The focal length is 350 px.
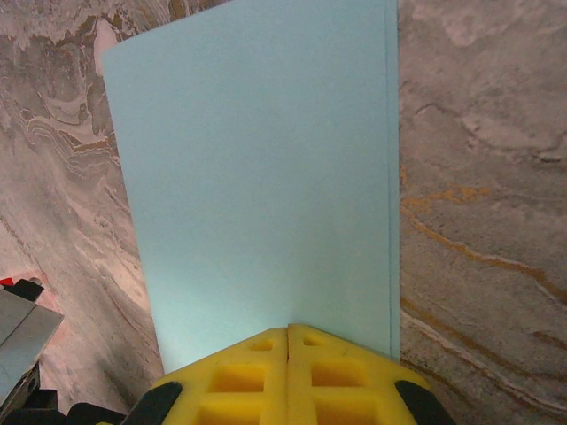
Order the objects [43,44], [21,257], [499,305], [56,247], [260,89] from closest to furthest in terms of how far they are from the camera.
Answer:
[499,305] < [260,89] < [43,44] < [56,247] < [21,257]

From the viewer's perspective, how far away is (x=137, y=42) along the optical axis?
0.11 metres

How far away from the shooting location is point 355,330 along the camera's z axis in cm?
8.1

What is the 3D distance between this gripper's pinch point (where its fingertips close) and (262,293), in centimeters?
1.5

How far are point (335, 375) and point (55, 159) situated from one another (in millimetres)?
169

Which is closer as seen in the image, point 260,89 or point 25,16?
point 260,89

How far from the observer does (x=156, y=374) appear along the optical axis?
0.15 metres

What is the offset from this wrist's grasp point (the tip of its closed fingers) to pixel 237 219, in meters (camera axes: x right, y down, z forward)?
(-0.014, -0.034, 0.004)

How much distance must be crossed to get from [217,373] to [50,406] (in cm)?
16.0

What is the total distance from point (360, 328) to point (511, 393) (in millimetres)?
31

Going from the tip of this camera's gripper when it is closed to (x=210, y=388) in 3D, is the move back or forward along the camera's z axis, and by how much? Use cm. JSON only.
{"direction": "back", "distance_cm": 2.7}

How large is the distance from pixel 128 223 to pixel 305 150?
0.302 feet

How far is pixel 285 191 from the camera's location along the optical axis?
85 mm

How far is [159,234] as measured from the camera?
0.12m

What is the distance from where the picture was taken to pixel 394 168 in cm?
6.7

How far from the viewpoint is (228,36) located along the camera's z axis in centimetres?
8.5

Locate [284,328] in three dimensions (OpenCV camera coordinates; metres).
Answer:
(0.000, 0.030, 0.090)

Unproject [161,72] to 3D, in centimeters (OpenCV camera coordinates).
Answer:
(-3.7, -4.3, 10.4)

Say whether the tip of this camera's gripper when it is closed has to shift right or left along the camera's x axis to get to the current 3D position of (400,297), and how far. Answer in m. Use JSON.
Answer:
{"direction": "right", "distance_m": 0.023}

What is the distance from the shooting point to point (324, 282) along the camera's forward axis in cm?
8.4

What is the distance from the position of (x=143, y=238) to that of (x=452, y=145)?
0.11 m

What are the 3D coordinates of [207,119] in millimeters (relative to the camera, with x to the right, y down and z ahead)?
(-21, -26, 96)

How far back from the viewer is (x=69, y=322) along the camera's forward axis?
21.4cm

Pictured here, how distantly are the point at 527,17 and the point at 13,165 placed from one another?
0.26m

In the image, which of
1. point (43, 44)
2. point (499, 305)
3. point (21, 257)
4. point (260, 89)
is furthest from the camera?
point (21, 257)

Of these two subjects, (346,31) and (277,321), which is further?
(277,321)

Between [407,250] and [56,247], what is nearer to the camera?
[407,250]
